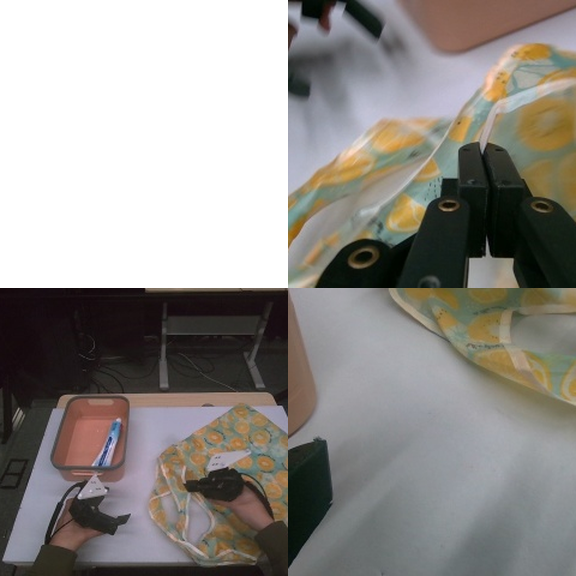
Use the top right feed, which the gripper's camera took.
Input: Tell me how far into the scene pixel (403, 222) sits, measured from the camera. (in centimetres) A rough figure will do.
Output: 16 cm from the camera.
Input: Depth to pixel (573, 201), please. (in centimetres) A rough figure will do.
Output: Close to 15 cm.
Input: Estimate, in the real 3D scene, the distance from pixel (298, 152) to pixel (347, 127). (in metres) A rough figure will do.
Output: Roughly 0.04 m.
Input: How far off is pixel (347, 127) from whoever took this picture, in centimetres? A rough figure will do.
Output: I'd estimate 23 cm.
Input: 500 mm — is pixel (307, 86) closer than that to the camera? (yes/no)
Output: yes
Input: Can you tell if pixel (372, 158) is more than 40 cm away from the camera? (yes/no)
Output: no
